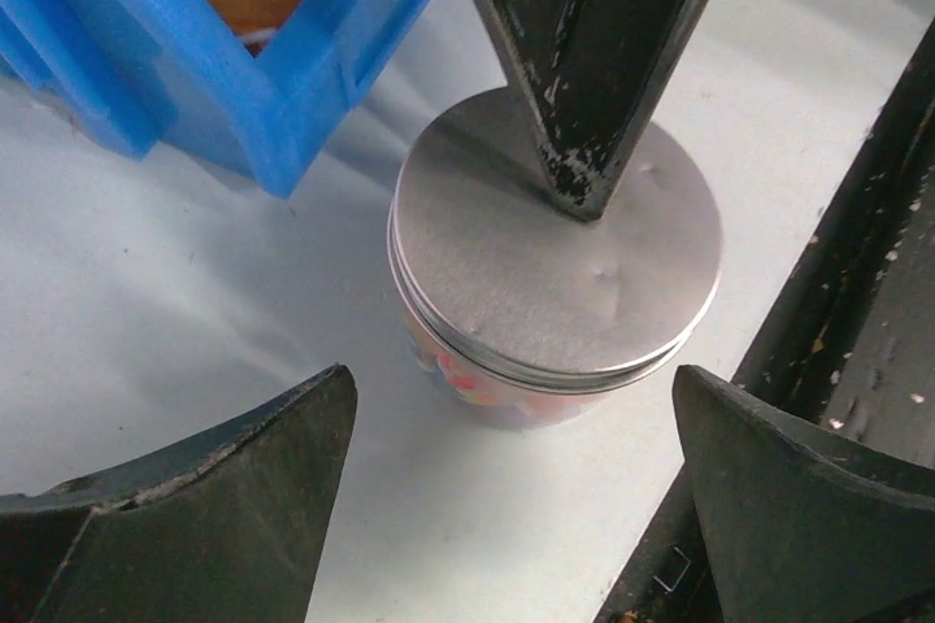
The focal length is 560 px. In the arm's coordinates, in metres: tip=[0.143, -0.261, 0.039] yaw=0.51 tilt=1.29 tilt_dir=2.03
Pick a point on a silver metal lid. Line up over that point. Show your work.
Silver metal lid: at (565, 299)
Going straight down, the gripper lands at: (509, 378)
Gap right in the image ≈ 0.008 m
Gap up in the image ≈ 0.010 m
Image right, in the arm's axes = (cos(yaw), sin(yaw)) = (cos(0.51), sin(0.51)) = (0.873, 0.488)
Image up, in the arm's axes = (-sin(yaw), cos(yaw)) = (-0.488, 0.873)
Move = gap right × image right + gap up × image up = 0.008 × (0.873, 0.488) + 0.010 × (-0.488, 0.873) = (0.002, 0.013) m
Target = tip + move = (0.143, -0.261) + (0.002, 0.013) = (0.145, -0.248) m
Length of the move = √(0.002² + 0.013²) = 0.013 m
Lined up before the move (within 0.02 m)? 0.013 < 0.02, so yes
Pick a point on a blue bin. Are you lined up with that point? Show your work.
Blue bin: at (148, 68)
Going straight down, the gripper lands at: (509, 378)
Gap right in the image ≈ -0.101 m
Gap up in the image ≈ 0.078 m
Image right, in the arm's axes = (cos(yaw), sin(yaw)) = (cos(0.51), sin(0.51)) = (0.873, 0.488)
Image up, in the arm's axes = (-sin(yaw), cos(yaw)) = (-0.488, 0.873)
Move = gap right × image right + gap up × image up = -0.101 × (0.873, 0.488) + 0.078 × (-0.488, 0.873) = (-0.126, 0.019) m
Target = tip + move = (0.143, -0.261) + (-0.126, 0.019) = (0.017, -0.242) m
Length of the move = √((-0.126)² + 0.019²) = 0.127 m
Lined up (within 0.02 m)? 0.127 ≥ 0.02, so no
